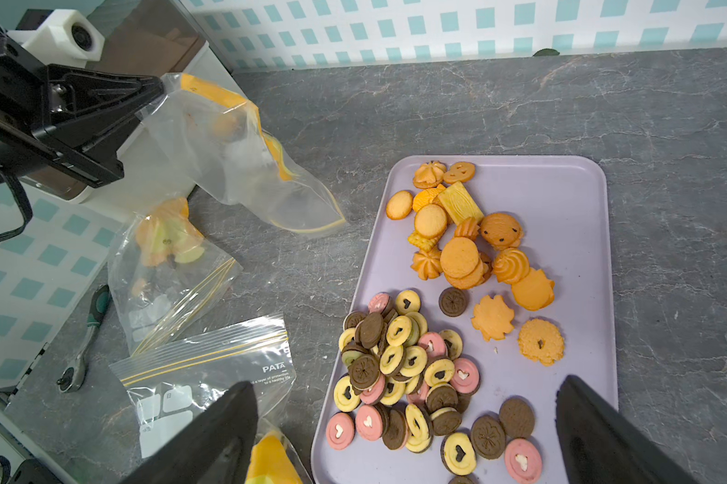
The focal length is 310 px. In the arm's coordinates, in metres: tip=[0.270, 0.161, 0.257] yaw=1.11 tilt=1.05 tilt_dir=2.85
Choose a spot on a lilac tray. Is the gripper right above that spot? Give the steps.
Lilac tray: at (549, 190)
Spot straight below the gripper: (472, 427)
Offset right in the image ≈ 0.118 m
Offset up in the image ≈ 0.235 m
Image right, in the arm's axes = (cos(yaw), sin(yaw)) = (cos(1.11), sin(1.11)) = (0.445, 0.896)
Image up, in the arm's axes = (-sin(yaw), cos(yaw)) = (-0.896, 0.445)
Move = offset right * image right + offset up * image up = 0.118 * (0.445, 0.896) + 0.235 * (-0.896, 0.445) = (-0.158, 0.210) m
Target = tip + move = (0.270, 0.161) + (-0.158, 0.210) = (0.112, 0.371) m
Distance to move = sqrt((-0.158)^2 + 0.210^2) = 0.263 m
Lined up (within 0.02 m)? 0.263 >= 0.02, so no
